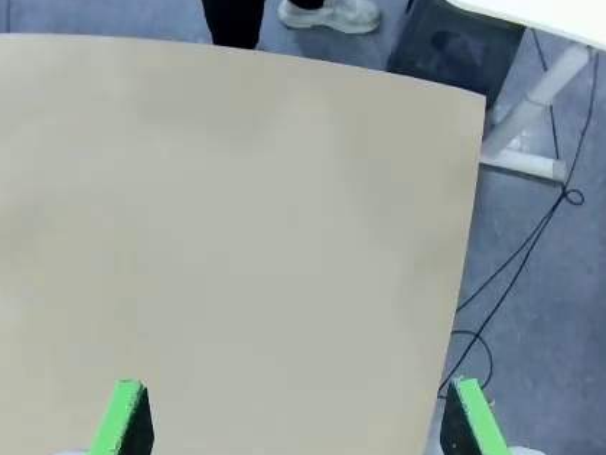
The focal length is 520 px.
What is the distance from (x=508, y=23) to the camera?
1.10 metres

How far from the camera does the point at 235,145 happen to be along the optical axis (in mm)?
588

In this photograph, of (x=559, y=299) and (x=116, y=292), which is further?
(x=559, y=299)

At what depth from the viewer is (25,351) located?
55.9cm

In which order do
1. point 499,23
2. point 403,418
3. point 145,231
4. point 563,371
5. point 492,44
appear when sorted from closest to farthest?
1. point 403,418
2. point 145,231
3. point 499,23
4. point 492,44
5. point 563,371

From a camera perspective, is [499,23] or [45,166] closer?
[45,166]

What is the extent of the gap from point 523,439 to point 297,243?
118.7 centimetres

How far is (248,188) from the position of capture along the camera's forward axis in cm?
57.8

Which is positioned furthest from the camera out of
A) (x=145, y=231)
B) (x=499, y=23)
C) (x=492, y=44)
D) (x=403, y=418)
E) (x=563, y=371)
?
(x=563, y=371)

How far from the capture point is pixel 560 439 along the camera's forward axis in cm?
134.6

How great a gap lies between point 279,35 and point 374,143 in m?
1.13

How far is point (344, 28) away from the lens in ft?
5.06

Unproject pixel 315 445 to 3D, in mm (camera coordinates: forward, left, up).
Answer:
(528, -15, -233)

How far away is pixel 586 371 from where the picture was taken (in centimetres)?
137.6

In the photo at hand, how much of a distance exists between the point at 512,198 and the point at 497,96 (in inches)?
12.02

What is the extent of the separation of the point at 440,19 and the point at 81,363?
1.07 metres

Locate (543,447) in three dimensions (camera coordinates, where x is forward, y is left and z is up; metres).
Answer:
(1.346, -0.724, -0.638)

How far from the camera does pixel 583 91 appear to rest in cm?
151.3

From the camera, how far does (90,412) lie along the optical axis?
544mm

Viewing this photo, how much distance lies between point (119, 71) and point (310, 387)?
44.6 cm

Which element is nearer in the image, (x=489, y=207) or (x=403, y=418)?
(x=403, y=418)

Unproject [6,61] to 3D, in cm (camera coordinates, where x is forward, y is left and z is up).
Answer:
(62.6, 41.1, 24.0)

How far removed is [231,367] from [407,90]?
1.223ft
